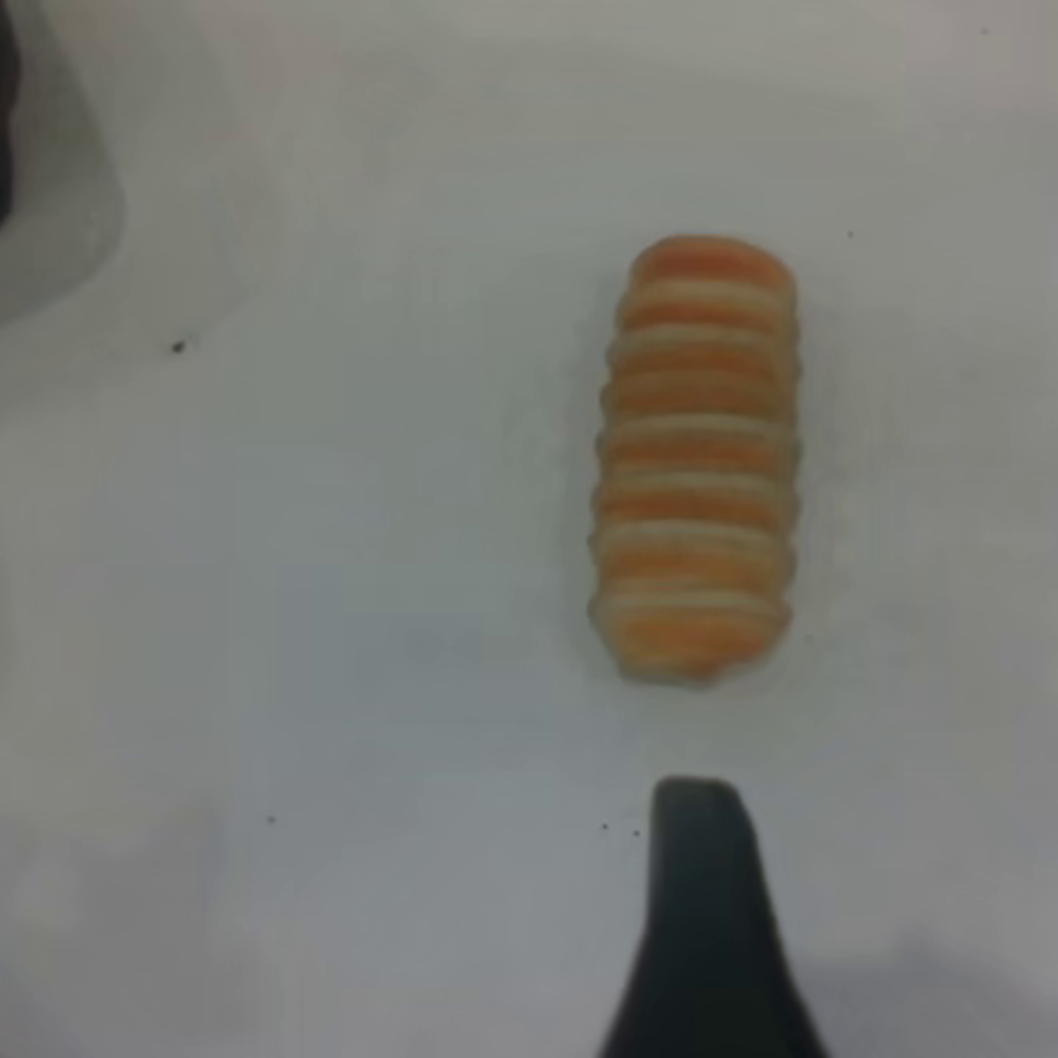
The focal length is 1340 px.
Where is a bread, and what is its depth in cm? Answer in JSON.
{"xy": [695, 497], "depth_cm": 40.2}
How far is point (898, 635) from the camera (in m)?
0.42
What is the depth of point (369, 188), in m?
0.49
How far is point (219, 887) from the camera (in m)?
0.42
